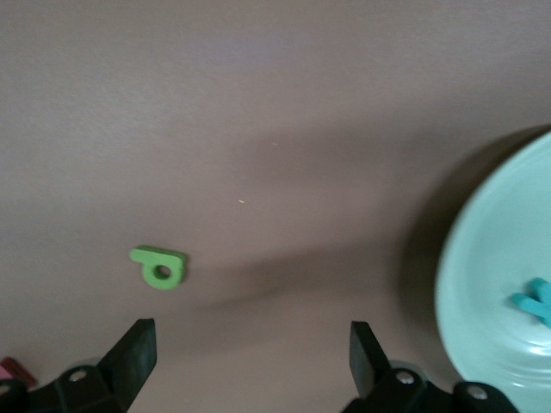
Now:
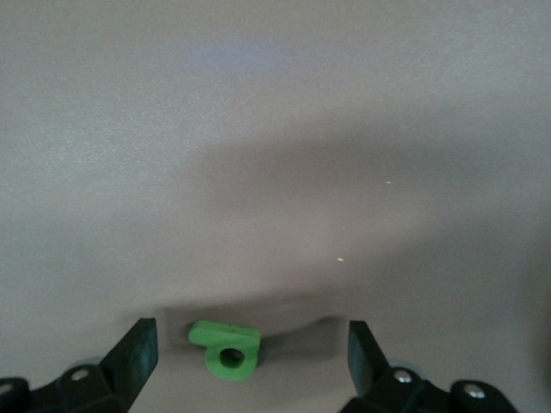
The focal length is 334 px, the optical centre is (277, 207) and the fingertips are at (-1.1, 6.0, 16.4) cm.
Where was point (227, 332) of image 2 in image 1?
[159, 253]
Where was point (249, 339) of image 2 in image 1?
[175, 259]
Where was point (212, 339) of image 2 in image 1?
[147, 257]
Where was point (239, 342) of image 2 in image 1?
[168, 260]
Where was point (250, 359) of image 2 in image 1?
[176, 274]
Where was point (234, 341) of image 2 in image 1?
[164, 260]
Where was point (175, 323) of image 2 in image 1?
[122, 246]
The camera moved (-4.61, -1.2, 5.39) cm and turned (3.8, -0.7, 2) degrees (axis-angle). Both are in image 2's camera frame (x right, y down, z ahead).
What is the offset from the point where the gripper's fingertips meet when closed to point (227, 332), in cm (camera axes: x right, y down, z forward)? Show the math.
Same point in image 1: (159, 253)
Lens distortion: small
With the camera's turn undone = (159, 253) rotated by (-3.8, 0.7, -2) degrees = (164, 280)
Parallax in x = 164 - 227 = -63 px
Pixels from centre = 164 - 277 = -113 px
Depth = (focal length · move right - pixels from centre · move ahead) / parallax = (334 · (-4.61) - (-113) · 5.39) / (-63) = (-1539.74 - (-609.07)) / (-63) = -930.67 / (-63) = 14.8 cm
Right of the camera = (x - centre x) · depth / focal length = (227 - 277) · 14.8 / 334 = -2.2 cm
Down from the camera = (y - centre y) · depth / focal length = (332 - 207) · 14.8 / 334 = 5.5 cm
From the fingertips = (right, down, depth) - fingertips = (-2.2, 5.5, 14.8) - (-1.1, 6.0, 16.4) = (-1.1, -0.5, -1.6) cm
Between the fingers? yes
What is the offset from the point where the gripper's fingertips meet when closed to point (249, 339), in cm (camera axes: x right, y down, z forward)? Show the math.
Same point in image 1: (175, 259)
Lens distortion: small
With the camera's turn undone = (175, 259) rotated by (-3.8, 0.7, -2) degrees = (180, 285)
Parallax in x = 180 - 249 = -69 px
Pixels from centre = 180 - 277 = -97 px
Depth = (focal length · move right - pixels from centre · move ahead) / parallax = (334 · (-4.61) - (-97) · 5.39) / (-69) = (-1539.74 - (-522.83)) / (-69) = -1016.91 / (-69) = 14.7 cm
Right of the camera = (x - centre x) · depth / focal length = (249 - 277) · 14.7 / 334 = -1.2 cm
Down from the camera = (y - centre y) · depth / focal length = (339 - 207) · 14.7 / 334 = 5.8 cm
From the fingertips = (right, down, depth) - fingertips = (-1.2, 5.8, 14.7) - (-1.1, 6.0, 16.4) = (-0.1, -0.2, -1.7) cm
Between the fingers? yes
